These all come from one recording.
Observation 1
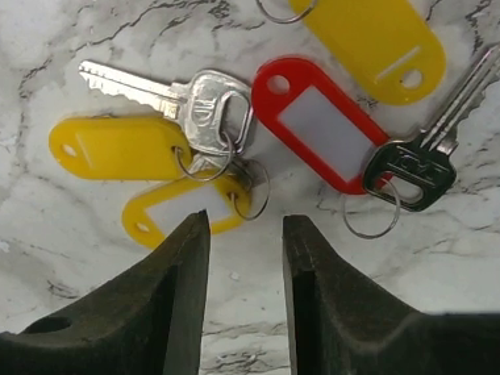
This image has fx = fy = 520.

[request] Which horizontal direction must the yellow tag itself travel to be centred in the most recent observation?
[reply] Right
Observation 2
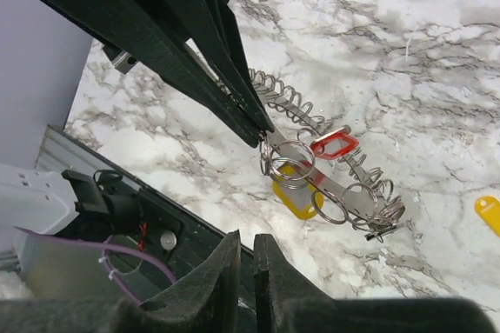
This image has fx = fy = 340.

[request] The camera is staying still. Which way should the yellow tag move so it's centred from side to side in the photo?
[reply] Left
